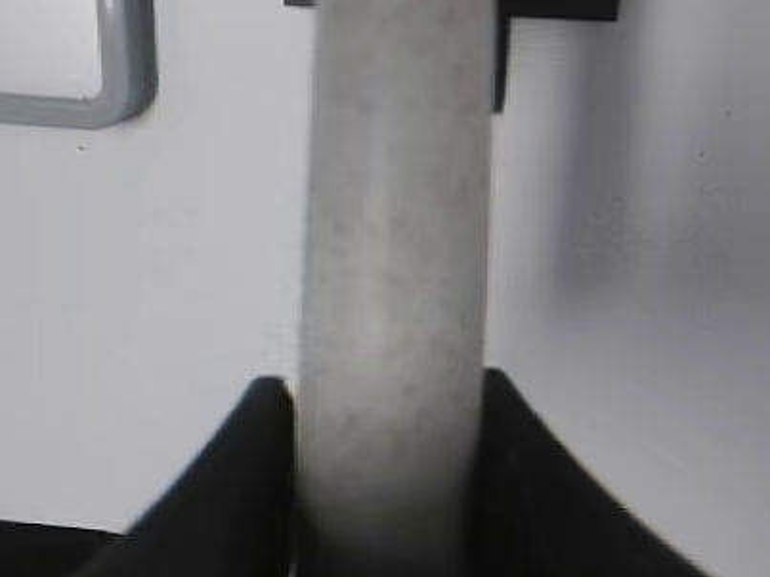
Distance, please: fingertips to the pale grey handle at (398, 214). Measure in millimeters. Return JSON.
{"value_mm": 46}
